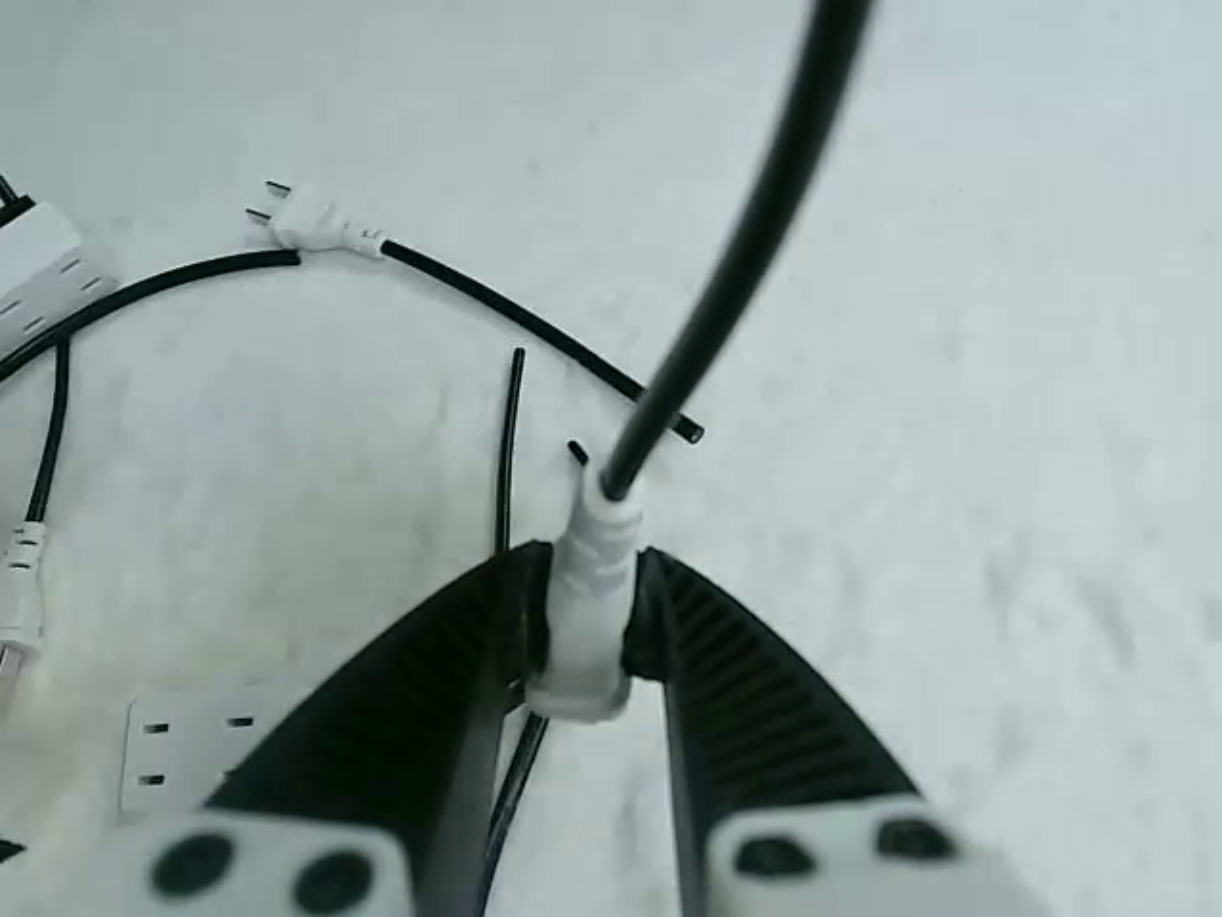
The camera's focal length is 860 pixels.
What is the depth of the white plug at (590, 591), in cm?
13.0
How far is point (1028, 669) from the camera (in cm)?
21.1
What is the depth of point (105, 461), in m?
0.27
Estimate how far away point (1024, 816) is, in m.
0.20
